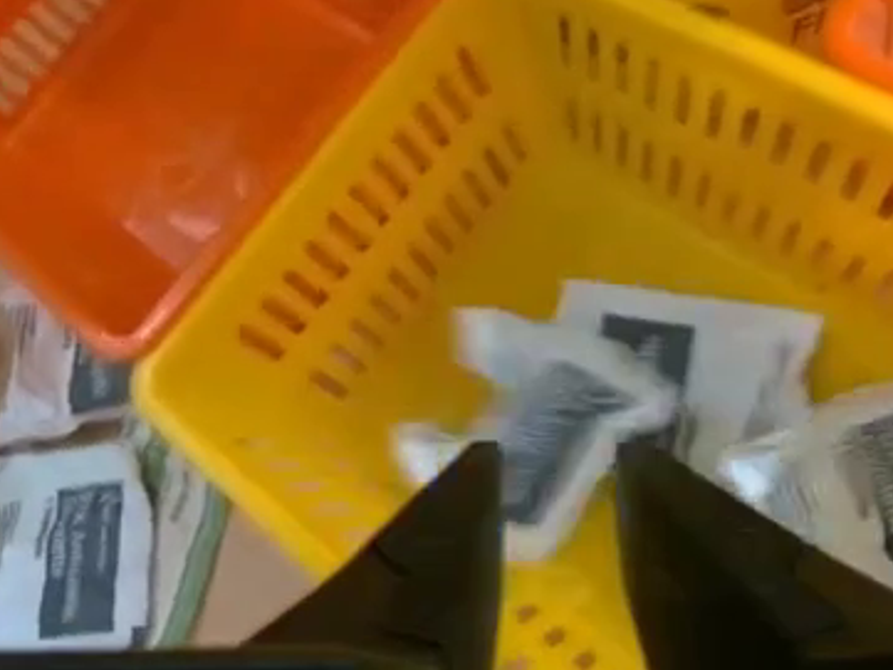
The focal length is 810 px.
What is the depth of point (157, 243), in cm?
22.0
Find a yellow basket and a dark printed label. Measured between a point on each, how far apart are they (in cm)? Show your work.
Yellow basket: at (589, 137), depth ≈ 18.3 cm
Dark printed label: at (85, 532), depth ≈ 19.6 cm
Gap in the image plane ≈ 15.4 cm
Depth gap = 19.6 - 18.3 = 1.3 cm
Total distance = √(gap in the image plane² + depth gap²) = √(15.4² + 1.3²) = 15.5 cm
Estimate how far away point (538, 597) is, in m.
0.16
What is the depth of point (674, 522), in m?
0.08
